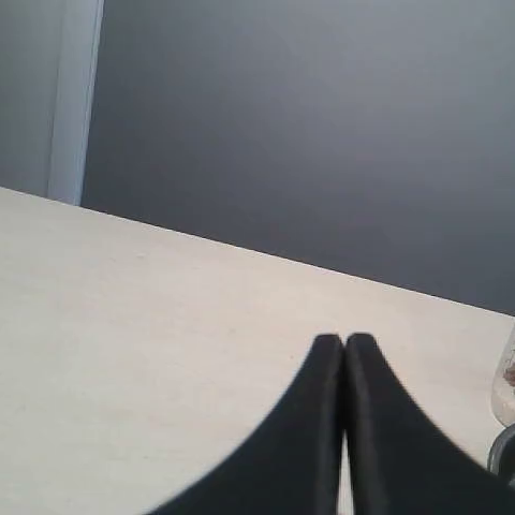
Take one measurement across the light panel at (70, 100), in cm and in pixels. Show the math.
True size ≈ 6.3 cm
Endpoints: (56, 99), (91, 102)
Apparent size = √((91 − 56)² + (102 − 99)²) = 35 px
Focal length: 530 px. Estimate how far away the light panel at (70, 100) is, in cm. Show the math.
Depth = focal length × true size ÷ apparent size = 530 × 6.3 ÷ 35 = 95.4 cm
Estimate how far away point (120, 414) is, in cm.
39.1
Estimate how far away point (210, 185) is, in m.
1.036
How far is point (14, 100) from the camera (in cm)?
102.0
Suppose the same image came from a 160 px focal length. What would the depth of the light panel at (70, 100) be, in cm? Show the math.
Depth = focal length × true size ÷ apparent size = 160 × 6.3 ÷ 35 = 28.8 cm
